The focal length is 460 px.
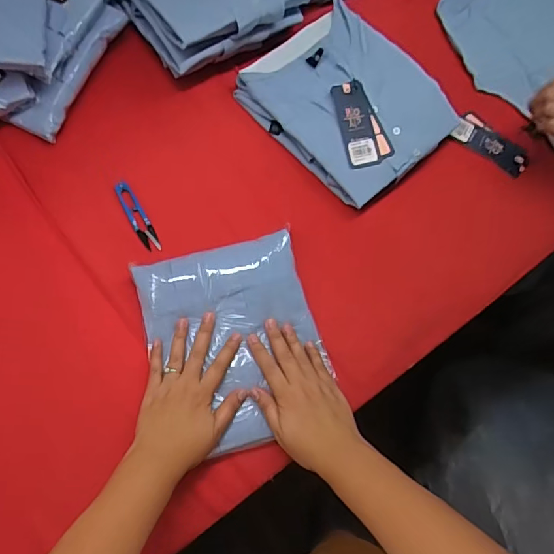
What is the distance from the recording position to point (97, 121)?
655 mm

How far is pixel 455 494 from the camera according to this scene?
100.2 cm

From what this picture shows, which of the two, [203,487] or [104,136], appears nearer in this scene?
[203,487]

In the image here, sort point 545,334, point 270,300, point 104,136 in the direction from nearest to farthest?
point 270,300 → point 104,136 → point 545,334

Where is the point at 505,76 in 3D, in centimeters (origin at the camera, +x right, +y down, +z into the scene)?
(34.4, -30.0, 79.0)

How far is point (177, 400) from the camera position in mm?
510

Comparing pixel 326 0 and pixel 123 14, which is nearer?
pixel 123 14

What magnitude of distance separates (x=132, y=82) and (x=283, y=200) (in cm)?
27.6

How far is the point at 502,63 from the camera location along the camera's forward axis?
0.794 meters

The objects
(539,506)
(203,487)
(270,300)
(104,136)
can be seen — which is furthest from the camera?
(539,506)

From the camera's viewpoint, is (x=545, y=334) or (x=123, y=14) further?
(x=545, y=334)

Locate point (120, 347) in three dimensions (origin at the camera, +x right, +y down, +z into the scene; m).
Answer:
(-0.207, 0.094, 0.586)

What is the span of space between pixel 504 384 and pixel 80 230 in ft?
3.216

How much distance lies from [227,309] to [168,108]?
0.310m

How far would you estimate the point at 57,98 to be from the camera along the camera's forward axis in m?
0.624

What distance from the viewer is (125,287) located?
1.989 ft

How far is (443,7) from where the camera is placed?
822 mm

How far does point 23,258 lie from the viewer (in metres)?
0.602

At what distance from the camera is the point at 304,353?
57.6 centimetres

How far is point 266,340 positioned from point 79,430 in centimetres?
26.0

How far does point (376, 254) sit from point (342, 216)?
72mm

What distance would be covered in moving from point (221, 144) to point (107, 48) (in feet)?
0.698

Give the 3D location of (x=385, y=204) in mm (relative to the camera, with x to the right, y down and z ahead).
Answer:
(148, -98, 680)
